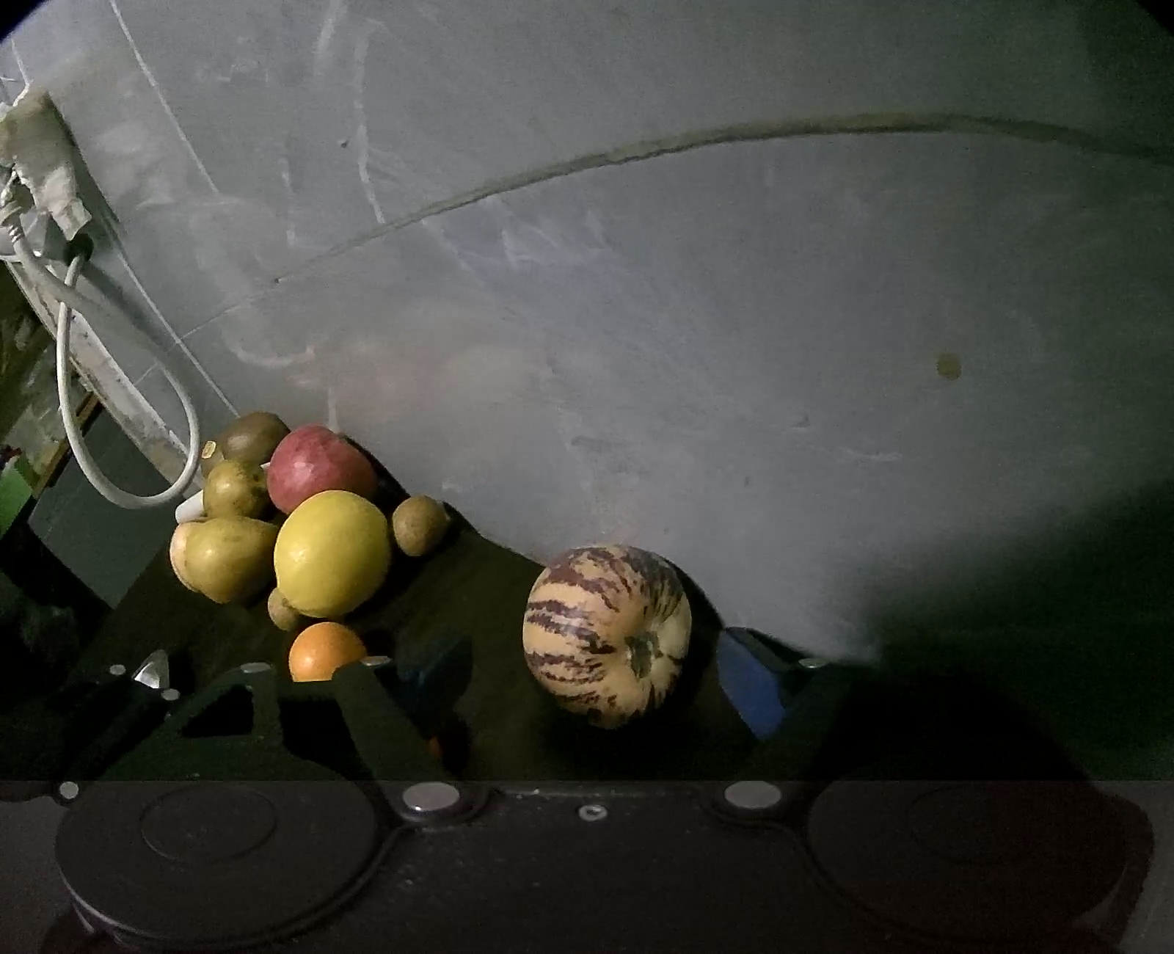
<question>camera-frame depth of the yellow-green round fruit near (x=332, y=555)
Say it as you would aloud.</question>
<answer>Twenty-two centimetres.</answer>
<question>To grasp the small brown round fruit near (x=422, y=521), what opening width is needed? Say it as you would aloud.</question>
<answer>Three centimetres.</answer>
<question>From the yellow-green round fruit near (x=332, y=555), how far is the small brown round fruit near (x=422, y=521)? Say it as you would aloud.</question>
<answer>Five centimetres.</answer>
